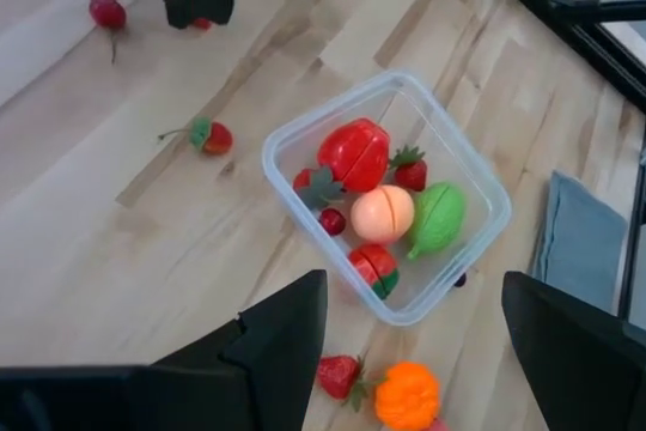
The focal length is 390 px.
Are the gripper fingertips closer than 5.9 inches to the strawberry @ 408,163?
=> No.
